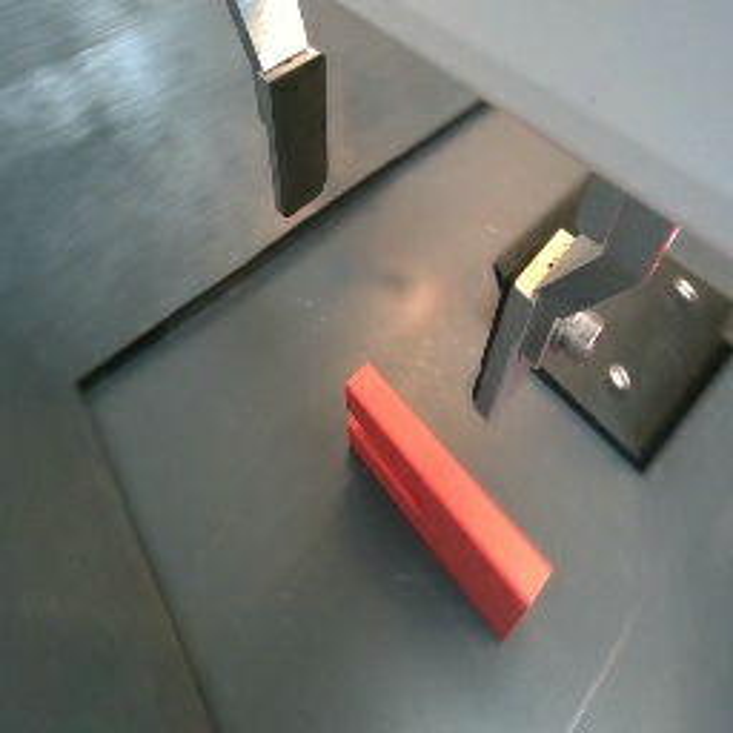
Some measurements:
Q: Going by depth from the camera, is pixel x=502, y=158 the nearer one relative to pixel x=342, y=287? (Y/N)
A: N
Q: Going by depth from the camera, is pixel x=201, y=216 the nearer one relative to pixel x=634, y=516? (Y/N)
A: N
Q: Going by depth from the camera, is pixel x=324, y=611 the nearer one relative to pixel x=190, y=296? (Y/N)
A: Y
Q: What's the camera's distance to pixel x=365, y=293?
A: around 286 millimetres
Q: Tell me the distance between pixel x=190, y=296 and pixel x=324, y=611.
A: around 161 millimetres
